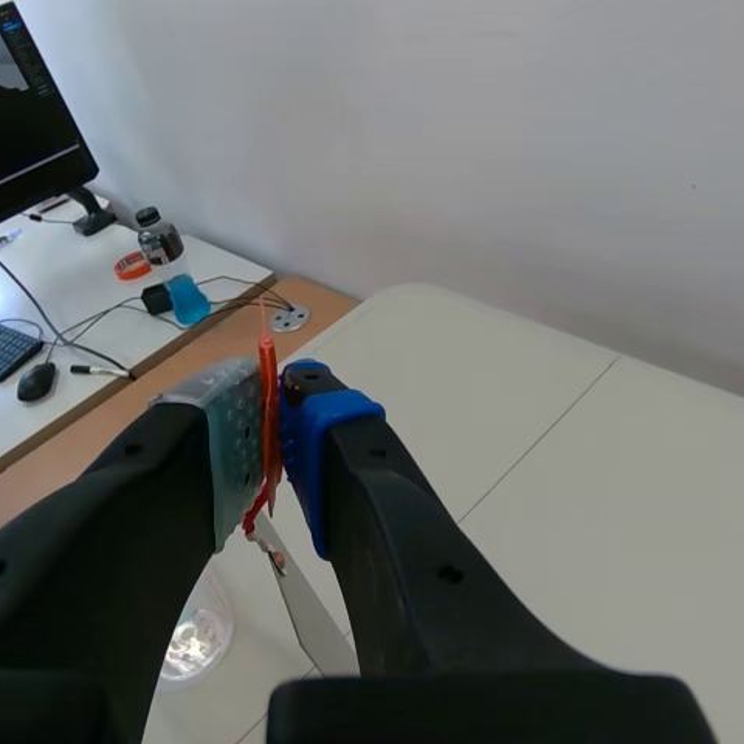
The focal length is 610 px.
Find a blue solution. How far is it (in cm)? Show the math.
Position in the image: (191, 306)
Opposite edges: (176, 276), (199, 322)
Size in the image = √((199 − 176)² + (322 − 276)²) = 51 px
Physical size ≈ 9.5 cm
Distance = focal length × physical size / size in the image = 610 × 9.5 / 51 = 113.6 cm
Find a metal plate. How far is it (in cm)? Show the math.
Position in the image: (287, 321)
Opposite edges: (270, 324), (309, 314)
Size in the image = √((309 − 270)² + (324 − 314)²) = 40 px
Physical size ≈ 7.3 cm
Distance = focal length × physical size / size in the image = 610 × 7.3 / 40 = 111.3 cm
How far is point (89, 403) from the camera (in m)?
1.05
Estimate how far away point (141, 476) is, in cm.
8.4
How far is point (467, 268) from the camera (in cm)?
83.5
